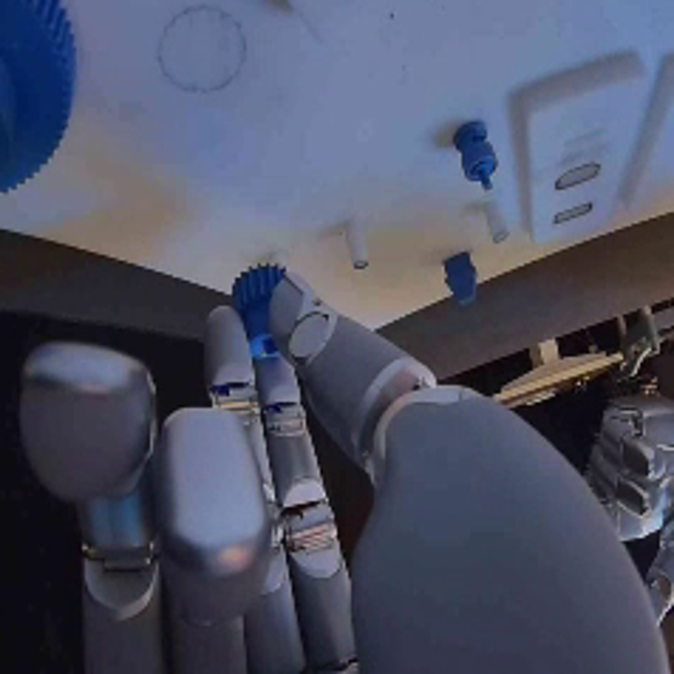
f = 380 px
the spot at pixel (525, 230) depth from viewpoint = 8.1 inches
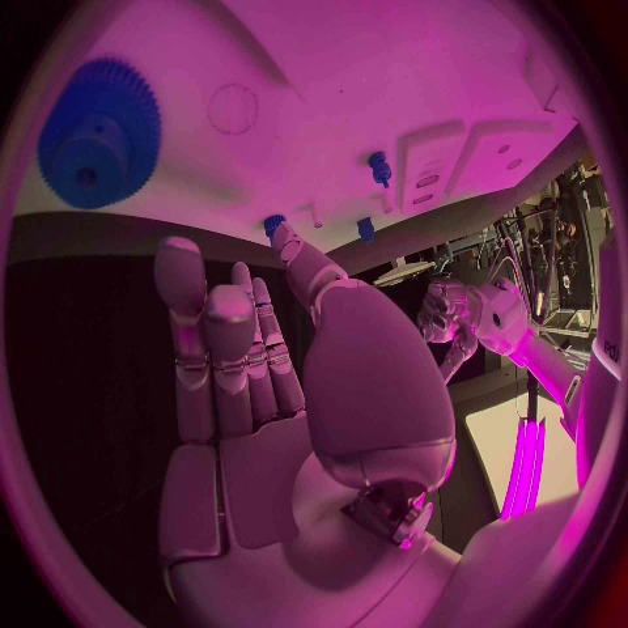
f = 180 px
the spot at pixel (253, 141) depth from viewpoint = 2.8 inches
